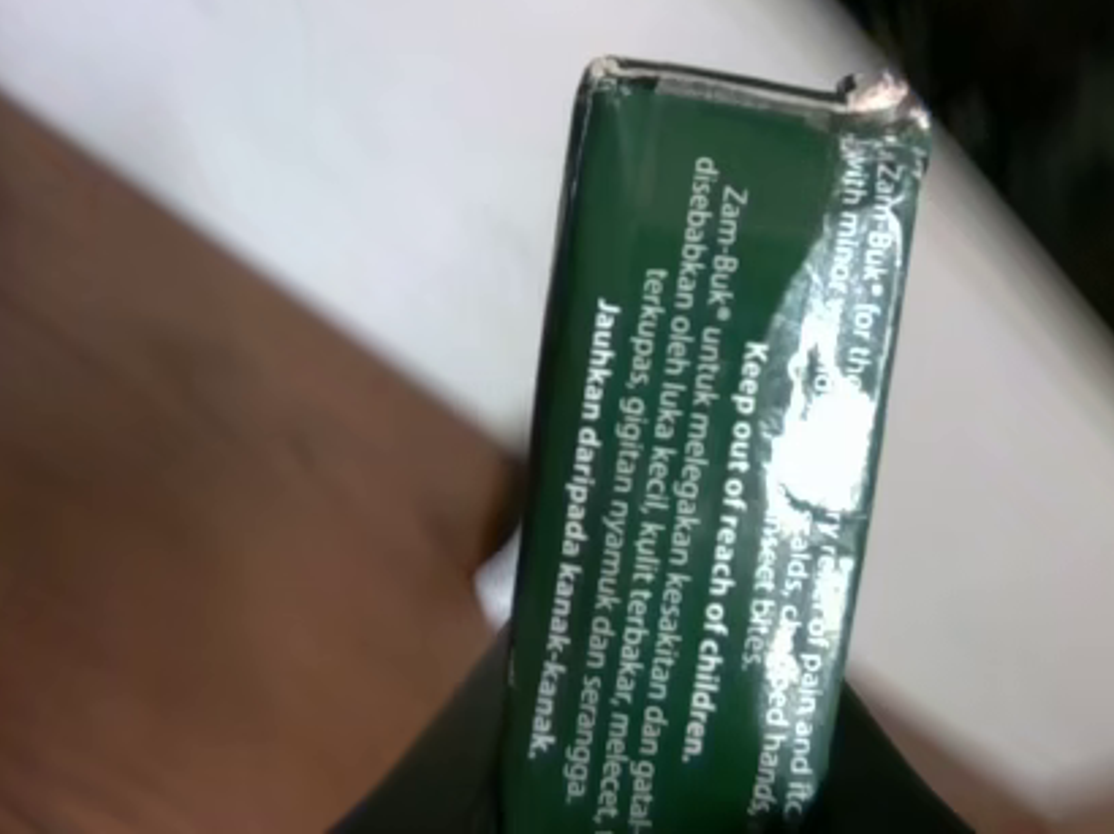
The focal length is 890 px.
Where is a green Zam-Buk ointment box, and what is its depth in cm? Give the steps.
Position in the image: (740, 205)
Edges: (533, 433), (872, 480)
Size in the image = √((872 - 533)² + (480 - 433)²) = 342 px
True size ≈ 2.6 cm
Distance = focal length × true size / size in the image = 890 × 2.6 / 342 = 6.8 cm
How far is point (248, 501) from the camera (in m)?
0.496
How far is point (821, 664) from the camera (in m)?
0.067
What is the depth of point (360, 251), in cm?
59.7
